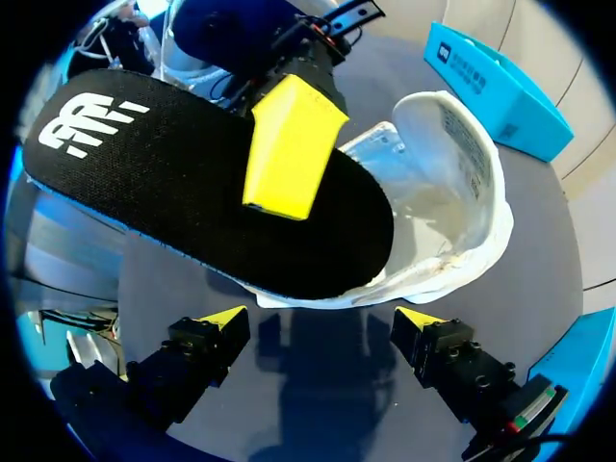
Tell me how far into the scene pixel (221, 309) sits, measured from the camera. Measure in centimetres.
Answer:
About 18.7cm.
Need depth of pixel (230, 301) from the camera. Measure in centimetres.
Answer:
About 18.9cm.
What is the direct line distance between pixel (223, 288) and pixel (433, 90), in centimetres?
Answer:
About 50.5cm.
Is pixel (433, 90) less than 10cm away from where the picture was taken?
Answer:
No.
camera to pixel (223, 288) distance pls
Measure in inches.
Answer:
About 7.6in.
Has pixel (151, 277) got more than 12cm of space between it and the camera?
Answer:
Yes.
